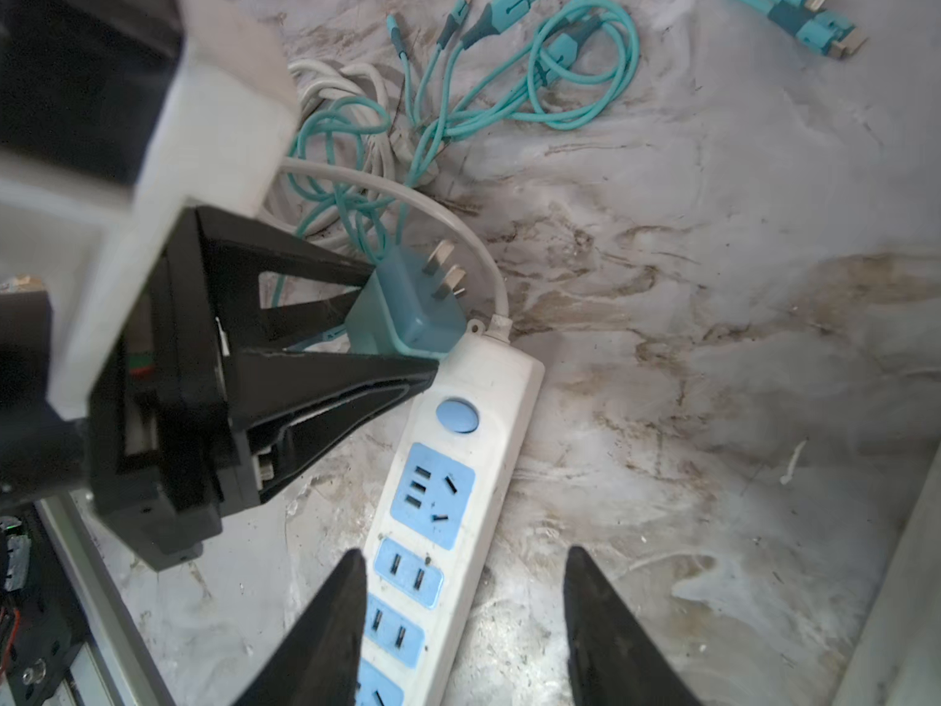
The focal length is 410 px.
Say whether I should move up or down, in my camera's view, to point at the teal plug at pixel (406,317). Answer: up
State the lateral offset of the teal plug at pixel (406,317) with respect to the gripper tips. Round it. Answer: 2 centimetres left
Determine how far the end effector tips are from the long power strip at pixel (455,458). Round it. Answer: 9 centimetres
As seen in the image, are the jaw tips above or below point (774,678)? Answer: above
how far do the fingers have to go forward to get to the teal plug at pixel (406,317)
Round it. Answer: 8 centimetres
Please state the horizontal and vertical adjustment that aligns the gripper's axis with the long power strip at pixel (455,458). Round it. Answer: 1 centimetre left, then 4 centimetres down
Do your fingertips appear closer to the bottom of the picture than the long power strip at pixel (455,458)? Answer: yes
